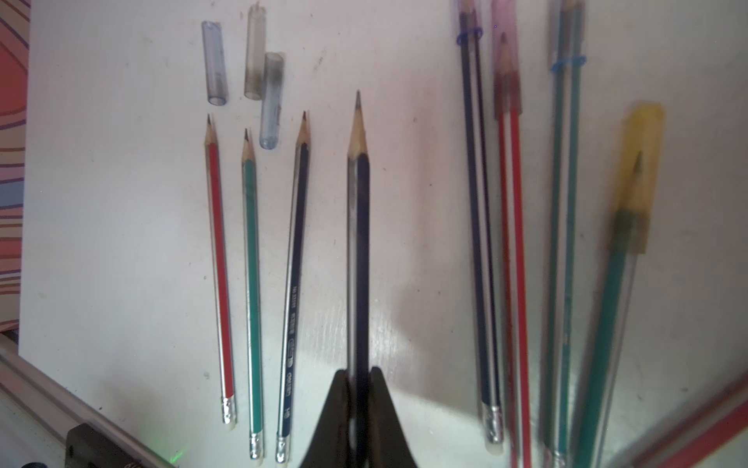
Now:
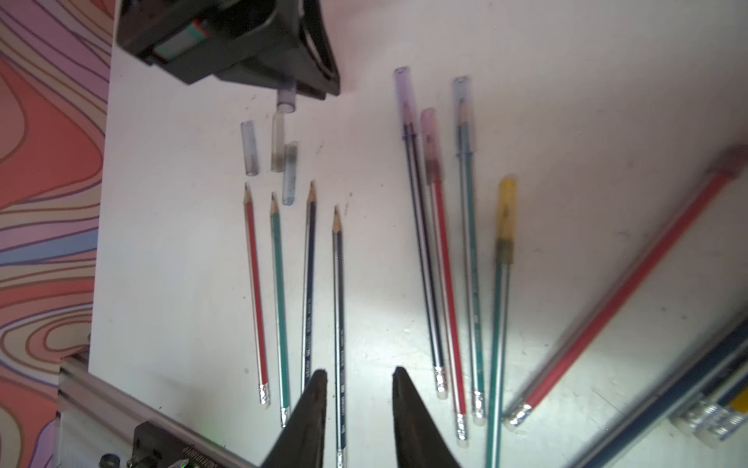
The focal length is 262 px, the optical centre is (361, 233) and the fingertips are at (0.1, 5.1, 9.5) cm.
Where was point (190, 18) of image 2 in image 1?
out of view
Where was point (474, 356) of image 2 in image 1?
[557, 397]
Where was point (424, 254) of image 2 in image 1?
[483, 230]
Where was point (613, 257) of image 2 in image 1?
out of view
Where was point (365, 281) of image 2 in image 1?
[379, 266]
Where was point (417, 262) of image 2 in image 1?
[467, 241]
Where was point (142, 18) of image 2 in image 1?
out of view
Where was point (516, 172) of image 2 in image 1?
[655, 100]
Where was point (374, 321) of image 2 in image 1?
[391, 326]
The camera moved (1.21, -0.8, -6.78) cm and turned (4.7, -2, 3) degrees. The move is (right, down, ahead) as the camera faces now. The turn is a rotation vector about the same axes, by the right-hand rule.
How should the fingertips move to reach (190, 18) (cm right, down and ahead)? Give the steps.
Same point in image 1: out of view, so can't triangulate
Depth ≈ 10.2 cm
Right of the camera ≈ -6.7 cm
Down from the camera ≈ -7.8 cm
From the fingertips = (right, down, depth) − fingertips = (-6.7, -7.8, 10.2) − (0.1, 5.1, 9.5) = (-6.8, -12.9, 0.7) cm
Between the fingers? no
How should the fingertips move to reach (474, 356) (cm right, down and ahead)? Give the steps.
Same point in image 1: (557, 397)
Lens distortion: small
Without the rotation = (557, 397) rotated by (-4.7, 2, -3) degrees = (593, 422)
Parallax in x = 593 − 474 = 119 px
Pixels from centre = 593 − 361 = 232 px
Depth = (focal length × move right − pixels from centre × move ahead) ÷ parallax = (262 × 1.21 − 232 × (-6.78)) ÷ 119 = (317.02 − (-1572.96)) ÷ 119 = 1889.98 ÷ 119 = 15.9 cm
Right of the camera ≈ 6.9 cm
Down from the camera ≈ 7.0 cm
From the fingertips = (right, down, depth) − fingertips = (6.9, 7.0, 15.9) − (0.1, 5.1, 9.5) = (6.8, 1.9, 6.4) cm
Between the fingers? no
